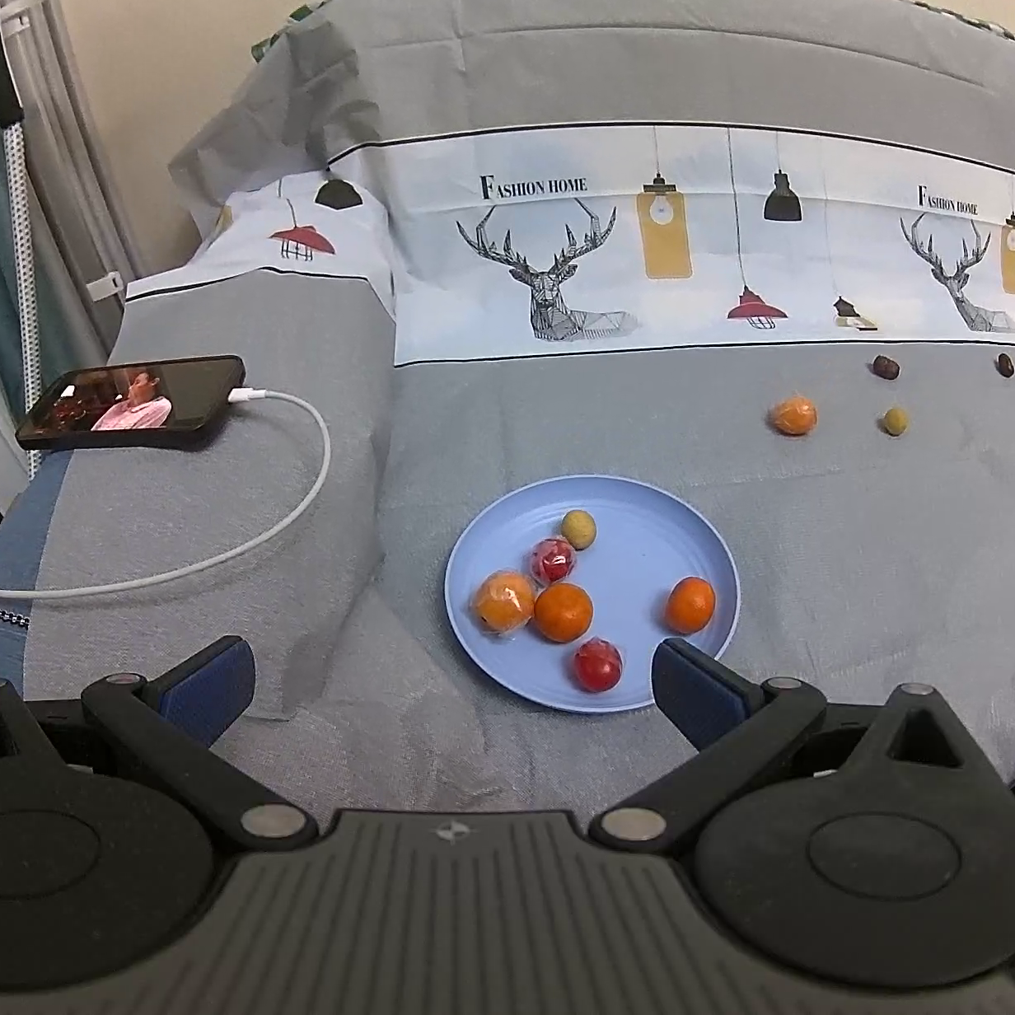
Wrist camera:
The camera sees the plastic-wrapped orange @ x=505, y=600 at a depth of 0.380 m.
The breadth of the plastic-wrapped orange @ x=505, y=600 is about 0.040 m.
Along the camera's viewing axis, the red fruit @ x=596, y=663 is 0.350 m out.
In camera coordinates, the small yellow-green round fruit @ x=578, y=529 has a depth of 0.433 m.
